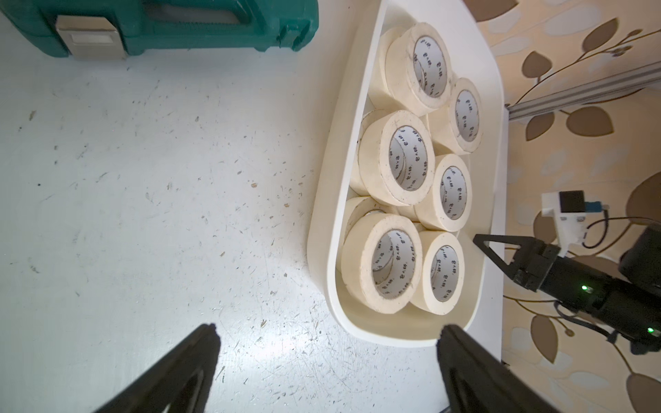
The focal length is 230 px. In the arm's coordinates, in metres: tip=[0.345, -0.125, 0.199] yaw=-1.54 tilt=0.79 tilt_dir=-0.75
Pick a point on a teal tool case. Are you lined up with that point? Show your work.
Teal tool case: at (281, 23)
Going straight down, the gripper lands at: (228, 264)
Gap right in the image ≈ 0.032 m
Gap up in the image ≈ 0.230 m
Image right, in the arm's axes = (cos(yaw), sin(yaw)) = (cos(-1.54), sin(-1.54)) = (0.031, -1.000)
Image up, in the arm's axes = (-sin(yaw), cos(yaw)) = (1.000, 0.031)
Move = gap right × image right + gap up × image up = 0.032 × (0.031, -1.000) + 0.230 × (1.000, 0.031) = (0.231, -0.025) m
Target = tip + move = (0.345, -0.125) + (0.231, -0.025) = (0.576, -0.150) m
Distance to move = √(0.231² + (-0.025)²) = 0.232 m
Lined up (within 0.02 m)? 0.232 ≥ 0.02, so no
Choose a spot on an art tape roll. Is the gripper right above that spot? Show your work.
Art tape roll: at (382, 251)
Going straight down, the gripper lands at: (228, 264)
Gap right in the image ≈ 0.170 m
Gap up in the image ≈ 0.007 m
Image right, in the arm's axes = (cos(yaw), sin(yaw)) = (cos(-1.54), sin(-1.54)) = (0.031, -1.000)
Image up, in the arm's axes = (-sin(yaw), cos(yaw)) = (1.000, 0.031)
Move = gap right × image right + gap up × image up = 0.170 × (0.031, -1.000) + 0.007 × (1.000, 0.031) = (0.012, -0.170) m
Target = tip + move = (0.345, -0.125) + (0.012, -0.170) = (0.357, -0.295) m
Distance to move = √(0.012² + (-0.170)²) = 0.170 m
Lined up (within 0.02 m)? 0.170 ≥ 0.02, so no
